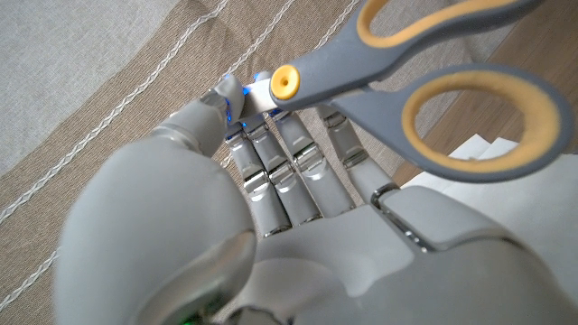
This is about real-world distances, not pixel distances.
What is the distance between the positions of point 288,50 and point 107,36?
1.187ft

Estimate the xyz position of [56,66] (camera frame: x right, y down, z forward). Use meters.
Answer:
(-0.435, -0.178, 0.384)

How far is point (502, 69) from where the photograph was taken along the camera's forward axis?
0.072 metres

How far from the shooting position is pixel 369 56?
0.281 ft

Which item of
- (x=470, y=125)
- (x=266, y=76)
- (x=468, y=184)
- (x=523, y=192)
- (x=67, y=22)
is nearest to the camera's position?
(x=266, y=76)

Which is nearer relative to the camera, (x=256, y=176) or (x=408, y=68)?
(x=256, y=176)

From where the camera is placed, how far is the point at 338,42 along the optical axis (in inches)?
3.57

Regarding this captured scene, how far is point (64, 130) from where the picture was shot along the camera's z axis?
37.6 centimetres

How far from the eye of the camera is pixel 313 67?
0.310 feet

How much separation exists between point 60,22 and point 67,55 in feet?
0.210

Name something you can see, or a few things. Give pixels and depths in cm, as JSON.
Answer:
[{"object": "scissors", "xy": [412, 96], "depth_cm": 8.0}]

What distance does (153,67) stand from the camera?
0.400 metres

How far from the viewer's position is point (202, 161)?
0.062 m

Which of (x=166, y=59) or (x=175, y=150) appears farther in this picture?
(x=166, y=59)

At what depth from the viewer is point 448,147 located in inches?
13.48

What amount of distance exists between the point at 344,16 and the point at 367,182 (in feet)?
1.602

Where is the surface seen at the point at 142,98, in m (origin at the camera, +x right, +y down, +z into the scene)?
(-0.279, -0.124, 0.394)

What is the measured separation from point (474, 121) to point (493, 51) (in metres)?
0.311
